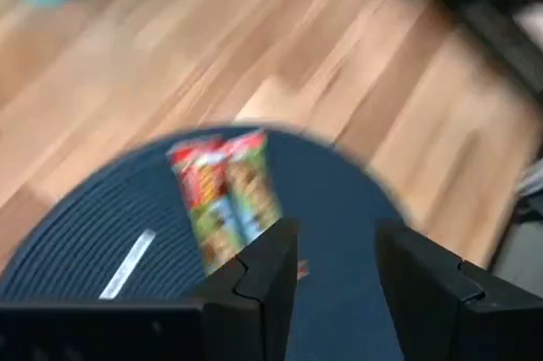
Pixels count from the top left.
Measured only along the gripper's pointing direction, how far away from the fingertips is the bars @ [206, 197] in centimetres? Answer: About 15.5 centimetres.
Right or left: which way to slide the gripper toward the bars @ [206, 197]? Answer: Left.
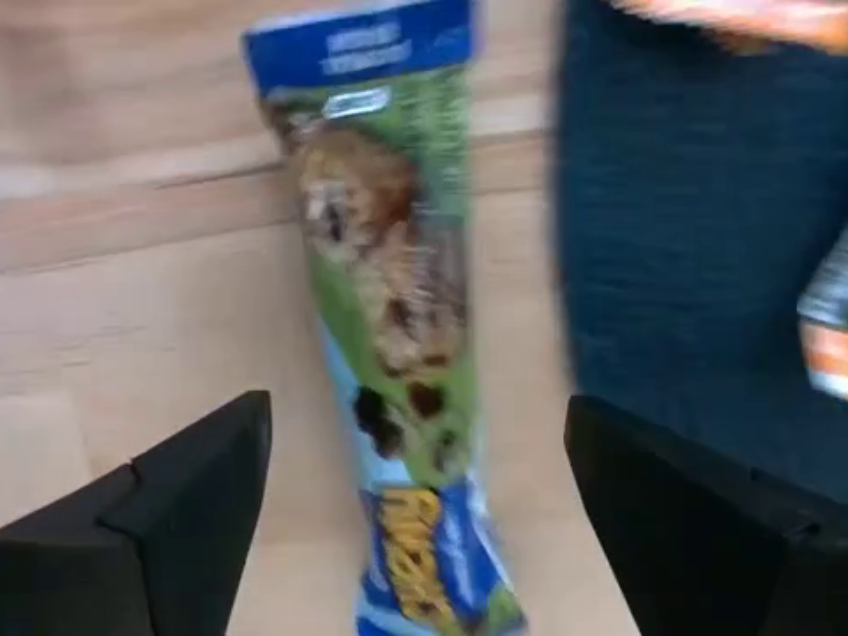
Measured only along the gripper's pointing direction, how far away from the fingertips is the blue-and-green granola bar @ [387, 336] in centimetres? Answer: About 1.1 centimetres.
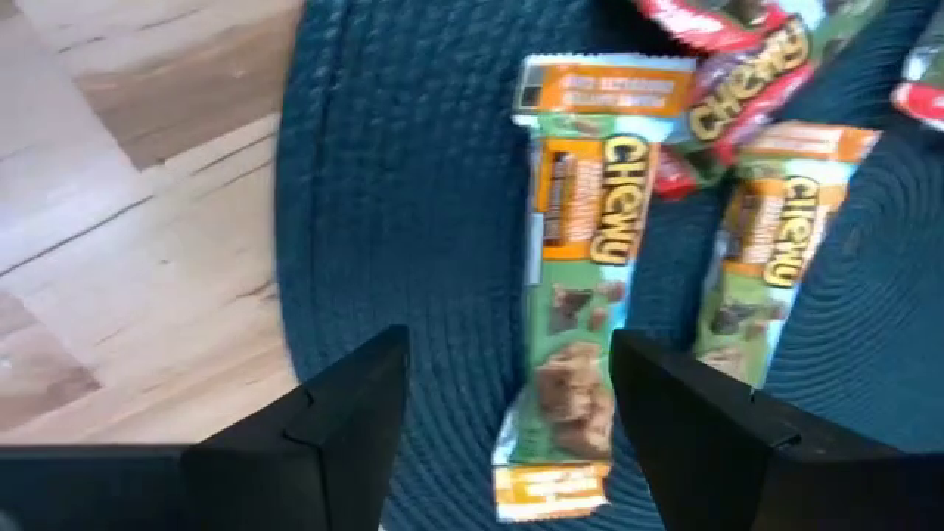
Measured only along the gripper's pointing direction, how far away from the fingertips is the orange-green bar @ [580, 288] in centimetres? Answer: About 3.0 centimetres.
